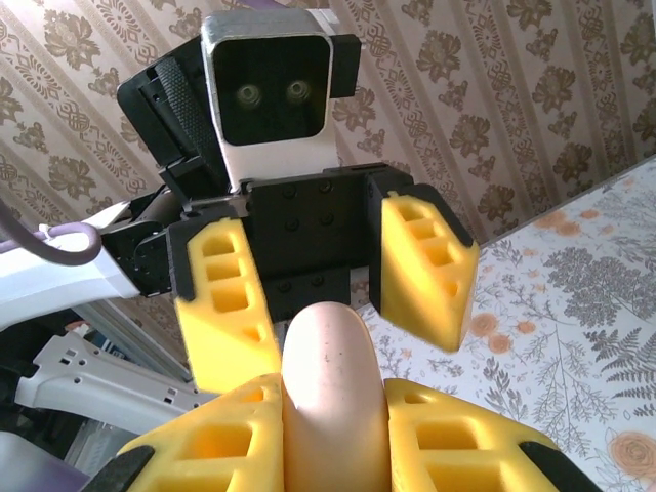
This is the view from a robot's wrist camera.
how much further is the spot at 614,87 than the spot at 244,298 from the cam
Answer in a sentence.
Taking the spot at 244,298 as the reference, the spot at 614,87 is farther away by 50.5 cm.
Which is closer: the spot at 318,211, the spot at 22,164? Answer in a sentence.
Between the spot at 22,164 and the spot at 318,211, the nearer to the camera turns out to be the spot at 318,211.
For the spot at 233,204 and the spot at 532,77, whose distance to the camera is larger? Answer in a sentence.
For the spot at 233,204 versus the spot at 532,77, the deeper object is the spot at 532,77.
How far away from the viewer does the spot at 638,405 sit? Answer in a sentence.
The spot at 638,405 is at a depth of 38.0 cm.
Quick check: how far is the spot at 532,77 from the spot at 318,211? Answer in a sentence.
The spot at 318,211 lies at a distance from the spot at 532,77 of about 58.6 cm.
